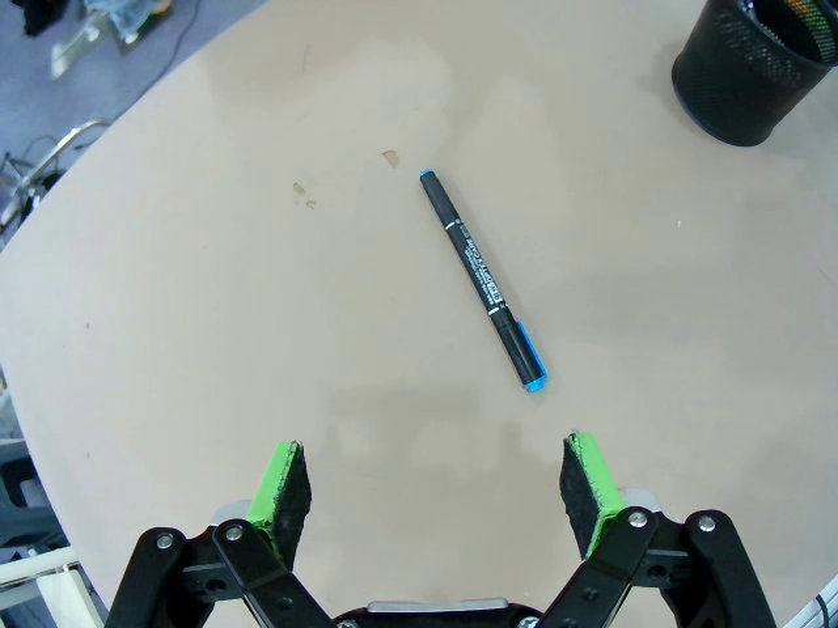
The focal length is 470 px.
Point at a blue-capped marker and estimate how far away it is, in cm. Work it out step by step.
Pixel: (511, 330)
Edge pixels: (429, 170), (540, 388)
Size in the image = √((540 − 429)² + (388 − 170)²) = 245 px
Physical size ≈ 13.1 cm
Depth = focal length × physical size ÷ size in the image = 470 × 13.1 ÷ 245 = 25.1 cm
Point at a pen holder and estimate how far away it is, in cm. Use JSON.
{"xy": [754, 55], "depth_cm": 16.2}
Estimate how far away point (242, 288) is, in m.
0.270
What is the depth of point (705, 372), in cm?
22.6
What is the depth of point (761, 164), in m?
0.232
